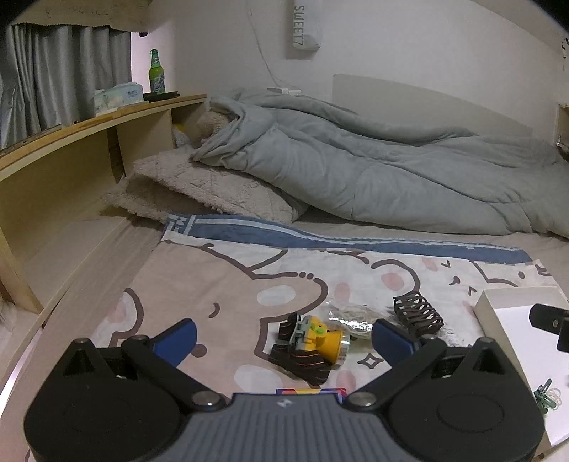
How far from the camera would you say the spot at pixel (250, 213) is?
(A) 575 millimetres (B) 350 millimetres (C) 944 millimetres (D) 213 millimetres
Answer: A
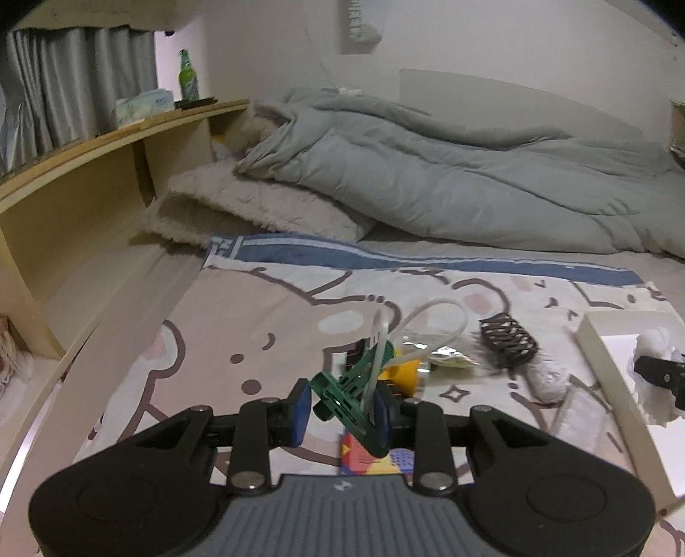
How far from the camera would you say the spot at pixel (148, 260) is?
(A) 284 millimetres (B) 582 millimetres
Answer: B
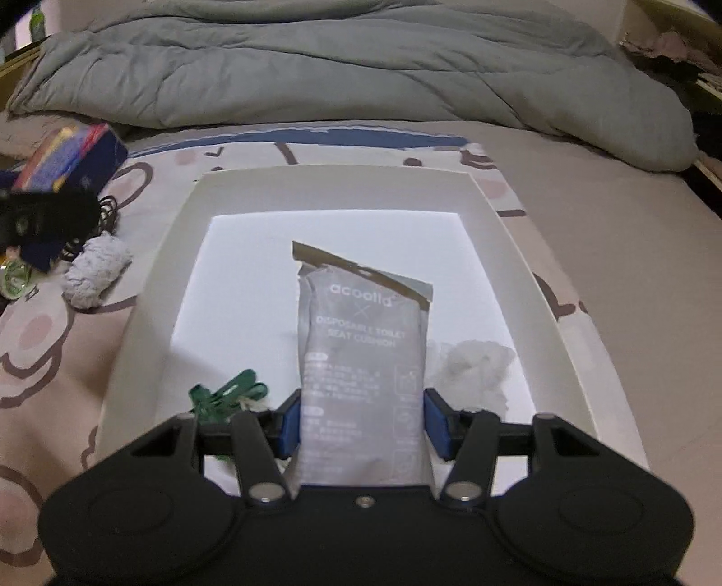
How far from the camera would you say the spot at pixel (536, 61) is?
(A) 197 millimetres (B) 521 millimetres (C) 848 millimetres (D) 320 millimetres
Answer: B
